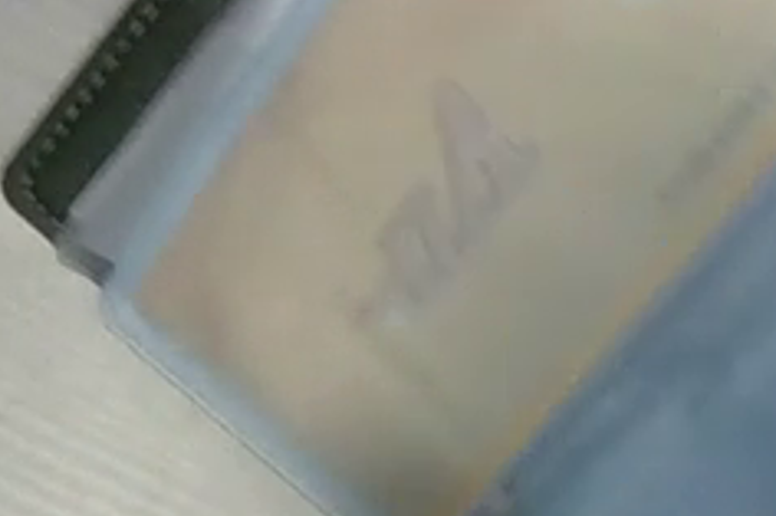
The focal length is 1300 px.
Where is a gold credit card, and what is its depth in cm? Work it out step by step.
Pixel: (577, 47)
Endpoints: (325, 15), (655, 292)
Span in pixels = √((655 - 325)² + (292 - 15)²) = 431 px
Actual span ≈ 5.5 cm
Depth = focal length · actual span / span in pixels = 1300 · 5.5 / 431 = 16.6 cm
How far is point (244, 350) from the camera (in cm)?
17.7
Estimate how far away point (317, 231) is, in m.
0.171
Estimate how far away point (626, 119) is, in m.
0.159
